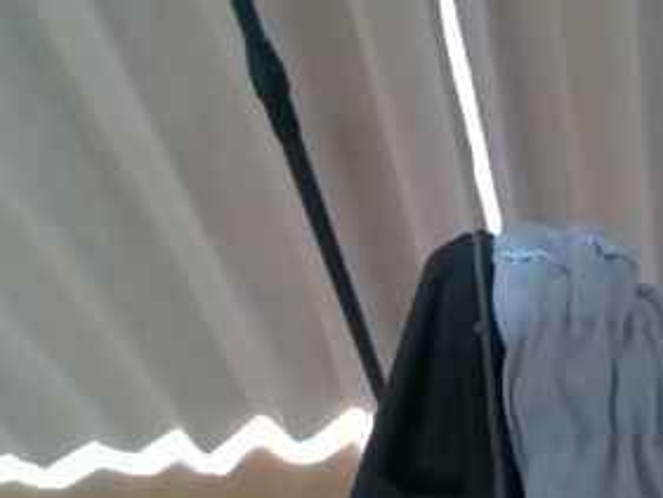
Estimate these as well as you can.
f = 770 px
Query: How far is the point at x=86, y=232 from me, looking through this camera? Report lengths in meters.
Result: 1.20 m
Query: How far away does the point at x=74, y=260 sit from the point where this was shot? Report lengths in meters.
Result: 1.22 m
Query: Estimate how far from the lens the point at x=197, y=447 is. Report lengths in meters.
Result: 1.48 m
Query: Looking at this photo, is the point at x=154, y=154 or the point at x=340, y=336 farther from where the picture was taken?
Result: the point at x=340, y=336
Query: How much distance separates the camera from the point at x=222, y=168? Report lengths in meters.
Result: 1.08 m
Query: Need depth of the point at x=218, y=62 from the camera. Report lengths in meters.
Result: 0.98 m
